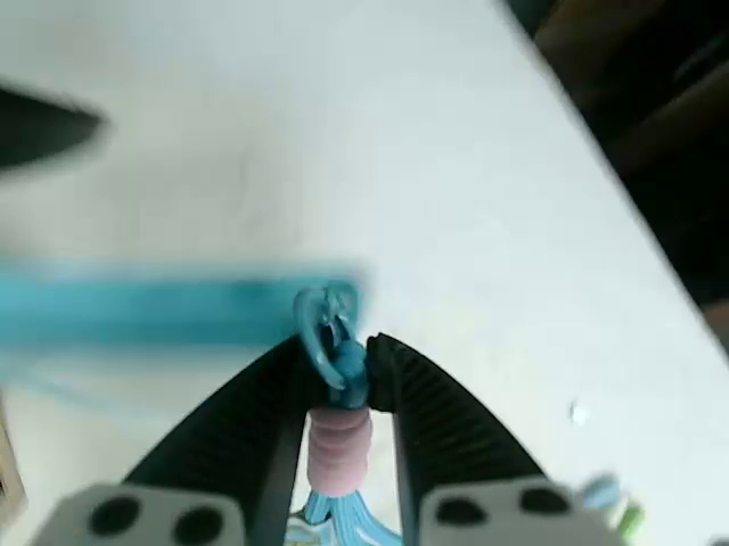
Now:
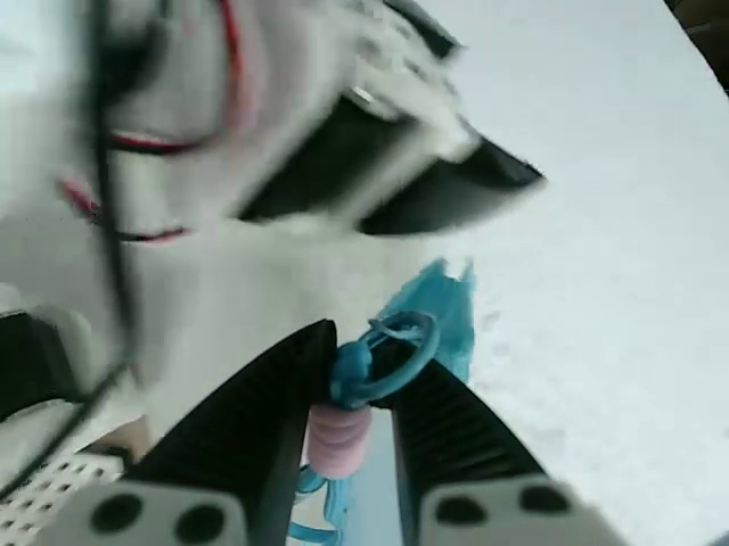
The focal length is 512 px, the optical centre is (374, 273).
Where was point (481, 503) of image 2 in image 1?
on the gripper
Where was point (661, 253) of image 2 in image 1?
[516, 247]
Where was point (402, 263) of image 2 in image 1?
[271, 272]
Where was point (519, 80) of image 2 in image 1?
[386, 86]
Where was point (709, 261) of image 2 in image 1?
[559, 252]
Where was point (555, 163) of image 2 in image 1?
[420, 167]
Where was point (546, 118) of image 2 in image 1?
[411, 124]
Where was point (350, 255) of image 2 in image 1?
[218, 267]
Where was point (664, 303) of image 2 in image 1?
[518, 293]
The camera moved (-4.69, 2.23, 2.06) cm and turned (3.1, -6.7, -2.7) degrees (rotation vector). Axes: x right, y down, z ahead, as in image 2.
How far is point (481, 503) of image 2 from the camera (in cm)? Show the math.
Same point in image 1: it moves with the camera, so can't triangulate
Depth ~ 7.9 cm
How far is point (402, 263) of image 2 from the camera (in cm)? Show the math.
Same point in image 1: (271, 272)
Lens distortion: small
Without the rotation = (271, 272) rotated by (-3.1, 6.7, 2.7) degrees = (332, 296)
Disparity in x = 332 - 402 = -70 px
Pixels from centre = 332 - 374 = -42 px
Depth = (focal length * move right - pixels from centre * move ahead) / disparity = (512 * (-4.69) - (-42) * 2.06) / (-70) = (-2401.28 - (-86.52)) / (-70) = -2314.76 / (-70) = 33.1 cm
